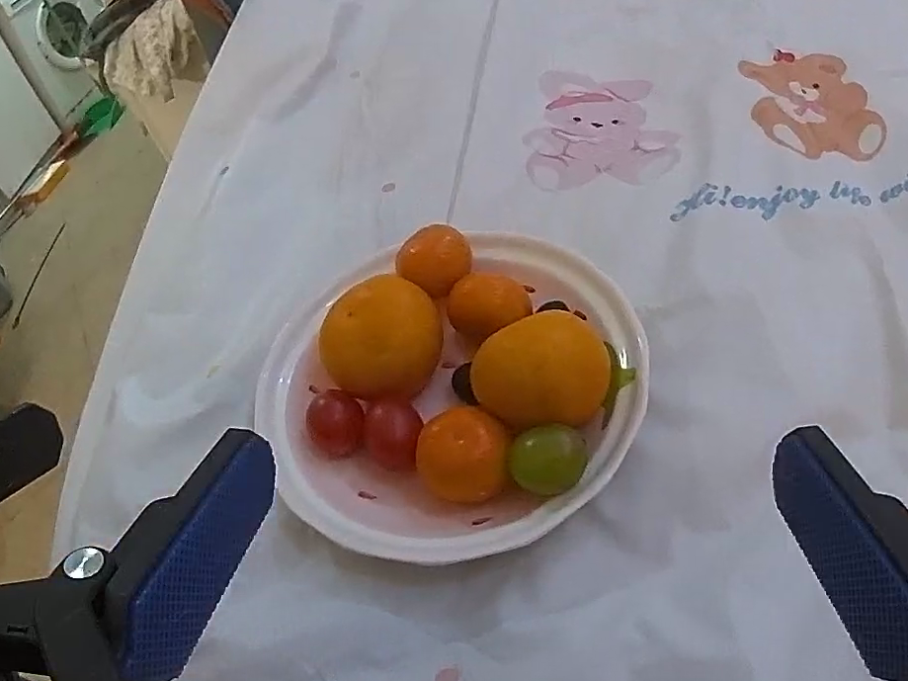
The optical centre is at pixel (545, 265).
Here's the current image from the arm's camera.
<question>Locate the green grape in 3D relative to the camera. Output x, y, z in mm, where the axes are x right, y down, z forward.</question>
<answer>(10, 79, 234)</answer>
